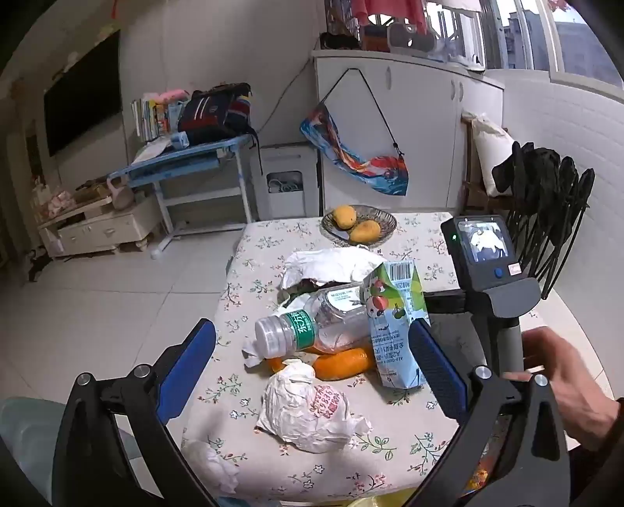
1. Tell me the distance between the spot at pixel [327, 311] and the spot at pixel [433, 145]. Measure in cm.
Roughly 131.6 centimetres
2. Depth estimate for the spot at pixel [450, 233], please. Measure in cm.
Roughly 21.8 centimetres
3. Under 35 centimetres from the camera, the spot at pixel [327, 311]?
Yes
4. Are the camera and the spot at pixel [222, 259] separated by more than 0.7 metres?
Yes
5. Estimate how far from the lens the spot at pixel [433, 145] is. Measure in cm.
Roughly 113.3 centimetres
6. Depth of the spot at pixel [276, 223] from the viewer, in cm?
Roughly 52.6 centimetres
